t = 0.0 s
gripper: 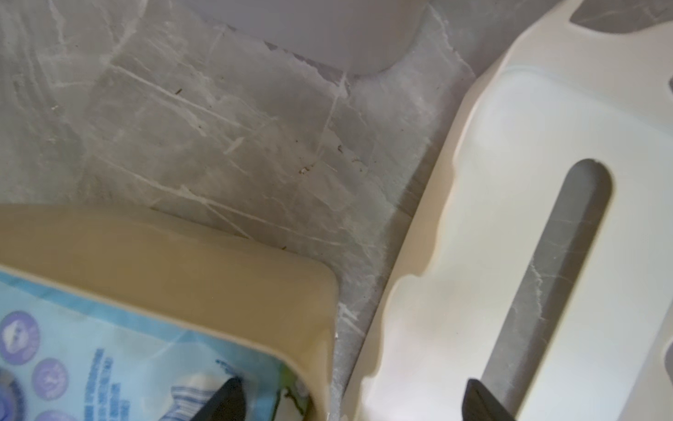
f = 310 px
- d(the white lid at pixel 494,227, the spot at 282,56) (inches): 4.8
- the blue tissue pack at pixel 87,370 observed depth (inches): 3.7
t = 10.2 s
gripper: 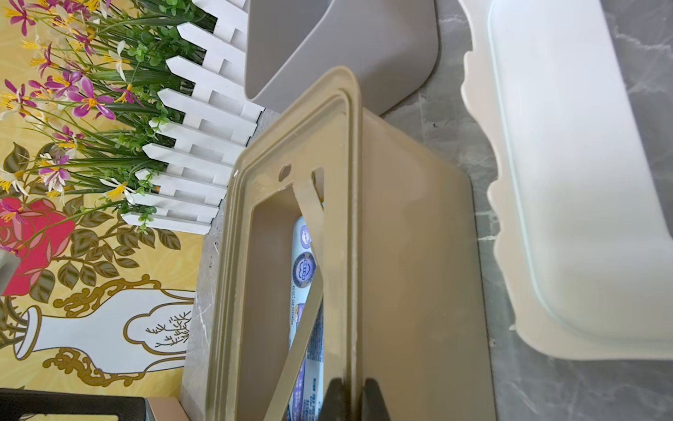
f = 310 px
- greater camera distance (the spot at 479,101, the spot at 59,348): spot at 59,348
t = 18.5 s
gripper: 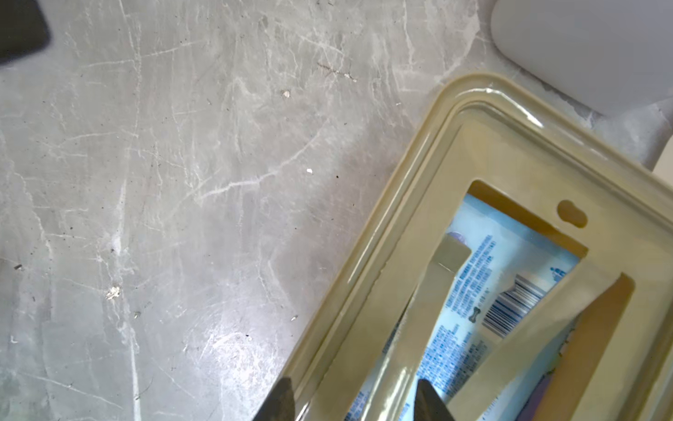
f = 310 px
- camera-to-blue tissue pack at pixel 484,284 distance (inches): 5.3
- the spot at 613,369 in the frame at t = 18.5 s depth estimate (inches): 4.7
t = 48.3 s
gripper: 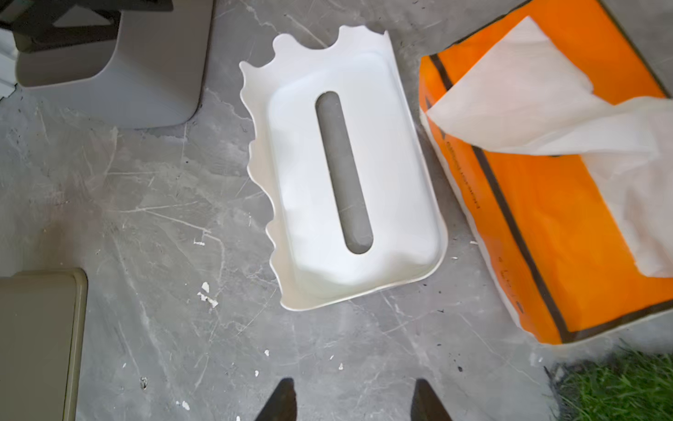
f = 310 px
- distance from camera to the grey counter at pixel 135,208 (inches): 13.2
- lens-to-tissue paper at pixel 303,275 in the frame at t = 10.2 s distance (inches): 7.5
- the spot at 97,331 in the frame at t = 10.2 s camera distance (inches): 19.9
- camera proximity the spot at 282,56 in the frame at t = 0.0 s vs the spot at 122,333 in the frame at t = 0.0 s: spot at 122,333 in the frame at t = 0.0 s
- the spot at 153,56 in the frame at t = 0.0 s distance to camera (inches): 5.8
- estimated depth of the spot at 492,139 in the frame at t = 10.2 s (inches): 6.5
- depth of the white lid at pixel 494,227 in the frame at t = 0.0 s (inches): 5.6
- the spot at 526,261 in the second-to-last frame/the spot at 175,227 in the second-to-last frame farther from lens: spot at 175,227 in the second-to-last frame
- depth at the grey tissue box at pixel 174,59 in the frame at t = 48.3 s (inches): 11.7
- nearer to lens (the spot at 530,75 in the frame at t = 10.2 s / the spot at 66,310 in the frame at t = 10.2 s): spot at 530,75 in the frame at t = 10.2 s
